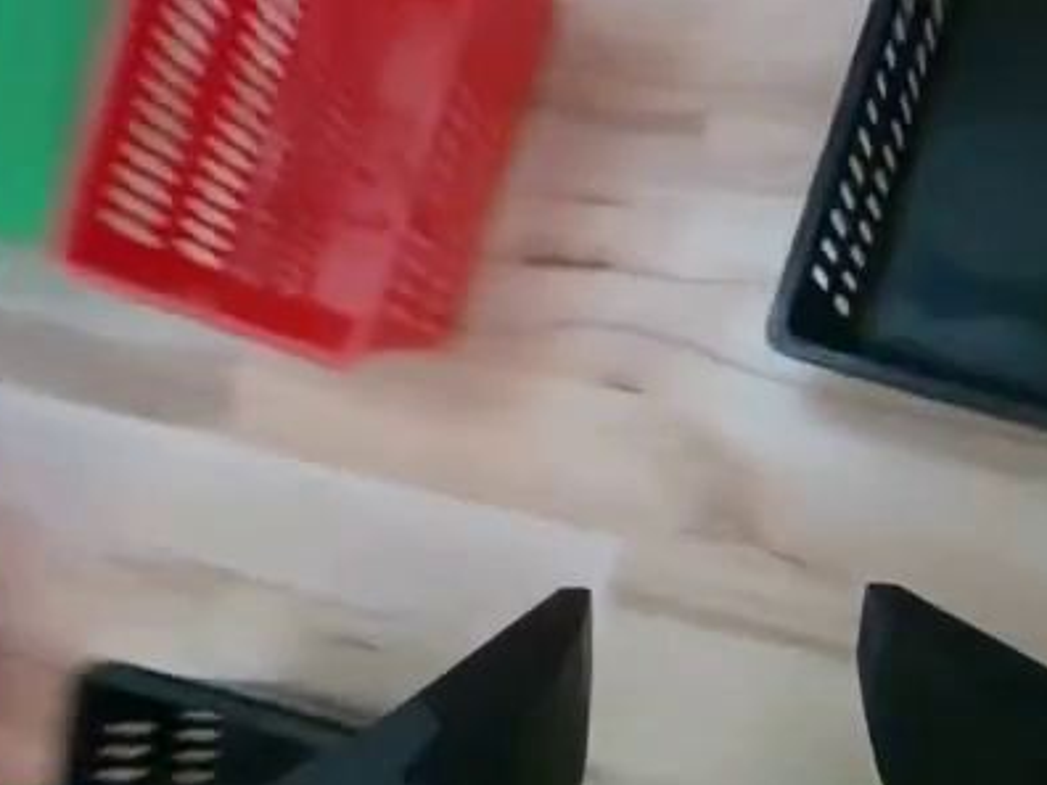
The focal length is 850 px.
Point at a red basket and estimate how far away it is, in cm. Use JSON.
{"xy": [310, 114], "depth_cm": 30.3}
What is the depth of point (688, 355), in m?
0.262
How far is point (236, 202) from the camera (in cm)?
28.7
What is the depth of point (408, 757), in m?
0.062
